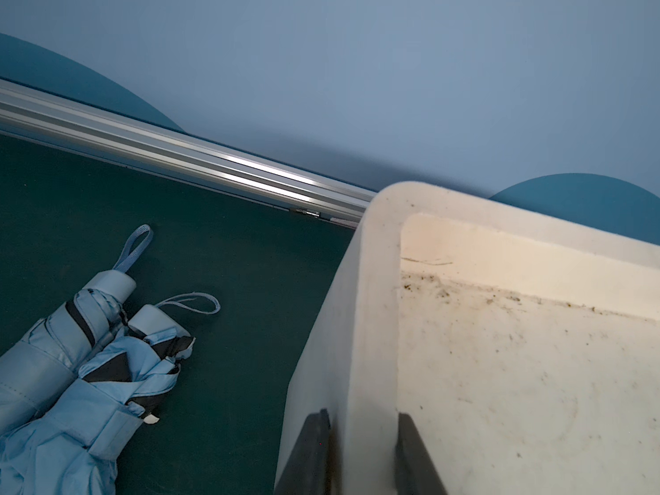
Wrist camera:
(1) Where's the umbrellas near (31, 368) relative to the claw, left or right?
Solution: Left
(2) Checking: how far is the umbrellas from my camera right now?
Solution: 23.2 cm
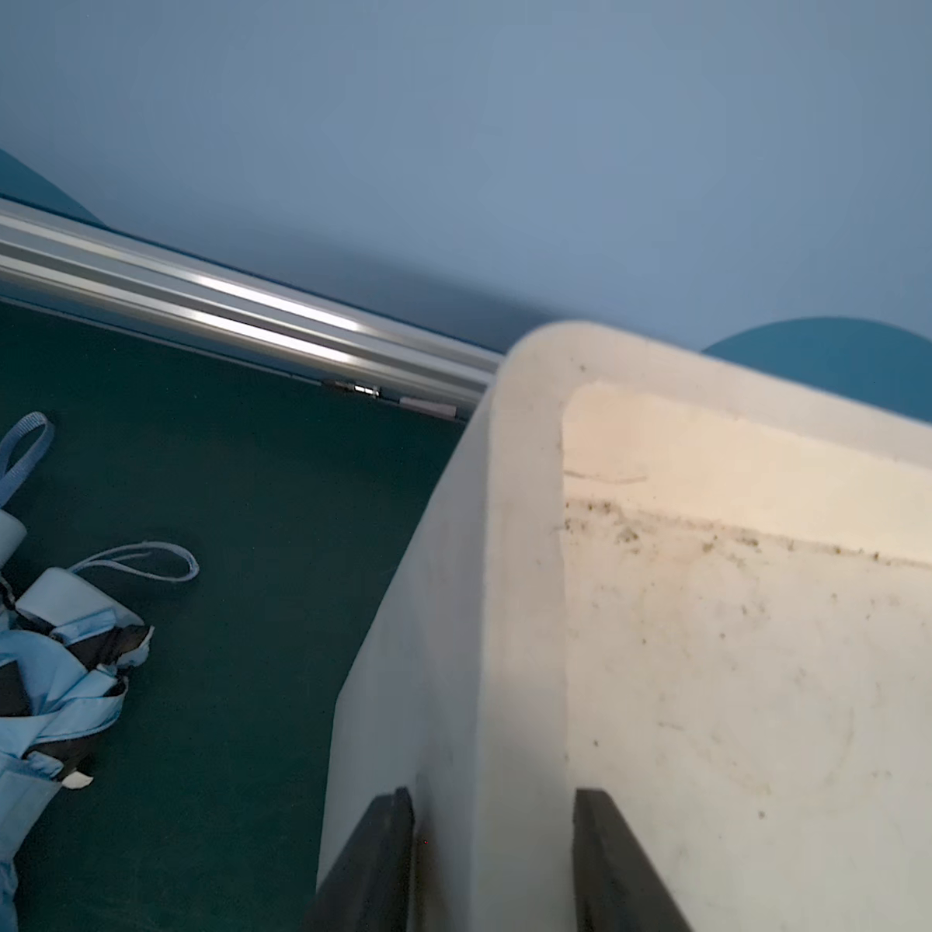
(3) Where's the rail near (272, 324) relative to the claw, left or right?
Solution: Left
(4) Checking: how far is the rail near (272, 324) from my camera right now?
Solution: 34.1 cm
